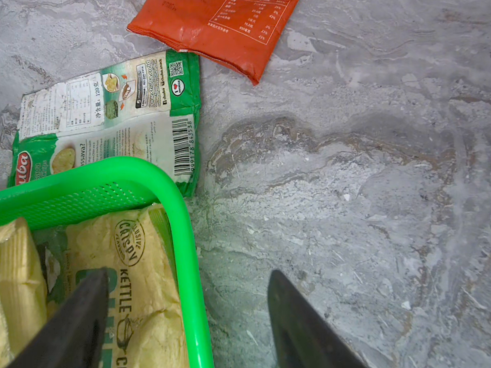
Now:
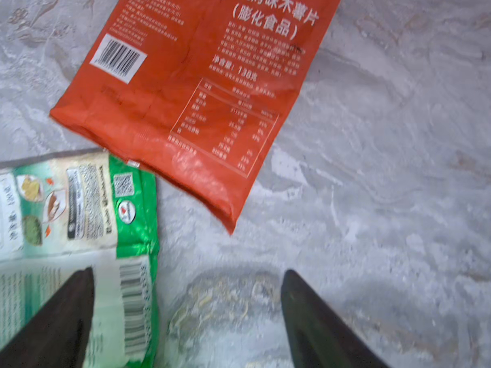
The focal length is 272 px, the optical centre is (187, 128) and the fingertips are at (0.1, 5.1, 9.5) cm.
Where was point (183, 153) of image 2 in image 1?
[218, 33]
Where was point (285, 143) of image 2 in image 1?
[298, 26]
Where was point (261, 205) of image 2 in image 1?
[280, 71]
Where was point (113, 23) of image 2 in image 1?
out of view
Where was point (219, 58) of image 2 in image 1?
out of view
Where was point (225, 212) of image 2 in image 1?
[250, 72]
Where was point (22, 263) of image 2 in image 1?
[103, 132]
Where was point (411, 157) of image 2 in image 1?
[402, 19]
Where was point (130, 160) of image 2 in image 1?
[181, 48]
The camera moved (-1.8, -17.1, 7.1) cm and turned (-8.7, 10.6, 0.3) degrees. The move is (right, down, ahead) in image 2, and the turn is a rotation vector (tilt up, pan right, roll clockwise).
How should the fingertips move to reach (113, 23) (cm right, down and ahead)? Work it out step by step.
Same point in image 1: out of view, so can't triangulate
Estimated depth ~ 26.5 cm
Right of the camera ~ -7.2 cm
Down from the camera ~ -9.6 cm
From the fingertips = (right, down, depth) - fingertips = (-7.2, -9.6, 26.5) - (0.1, 5.1, 9.5) = (-7.3, -14.7, 17.0) cm
If I closed now, would that point be between the fingertips? no
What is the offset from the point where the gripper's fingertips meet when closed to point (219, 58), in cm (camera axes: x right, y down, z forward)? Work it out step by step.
Same point in image 1: out of view, so can't triangulate
Estimated depth ~ 24.9 cm
Right of the camera ~ 2.9 cm
Down from the camera ~ -6.0 cm
From the fingertips = (right, down, depth) - fingertips = (2.9, -6.0, 24.9) - (0.1, 5.1, 9.5) = (2.8, -11.1, 15.4) cm
If I closed now, would that point be between the fingertips? no
